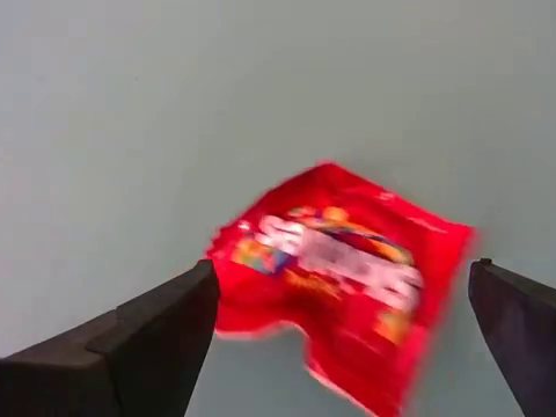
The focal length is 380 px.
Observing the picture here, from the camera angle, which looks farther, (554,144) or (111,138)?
(111,138)

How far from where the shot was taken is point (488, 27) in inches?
6.32

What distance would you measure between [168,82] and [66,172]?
58mm

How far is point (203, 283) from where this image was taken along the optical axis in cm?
9.4

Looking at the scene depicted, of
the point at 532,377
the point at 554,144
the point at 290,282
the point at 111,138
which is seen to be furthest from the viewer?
the point at 111,138

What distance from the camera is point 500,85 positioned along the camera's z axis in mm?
153

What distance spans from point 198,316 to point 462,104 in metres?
0.13

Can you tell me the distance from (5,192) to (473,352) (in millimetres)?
198

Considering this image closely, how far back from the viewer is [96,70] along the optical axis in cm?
17.9

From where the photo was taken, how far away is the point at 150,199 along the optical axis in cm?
15.9

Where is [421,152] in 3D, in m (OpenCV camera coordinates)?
(0.059, -0.023, 0.149)

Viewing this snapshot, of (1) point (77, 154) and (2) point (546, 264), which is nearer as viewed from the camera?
(2) point (546, 264)

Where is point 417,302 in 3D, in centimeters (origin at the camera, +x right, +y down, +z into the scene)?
(4.6, 3.1, 11.8)

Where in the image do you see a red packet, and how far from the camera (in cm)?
(337, 272), 12.1 cm

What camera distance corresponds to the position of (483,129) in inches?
5.85

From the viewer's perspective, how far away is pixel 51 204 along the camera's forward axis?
16.5 cm

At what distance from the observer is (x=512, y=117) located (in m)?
0.15

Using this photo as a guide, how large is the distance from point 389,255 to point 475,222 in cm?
4.4
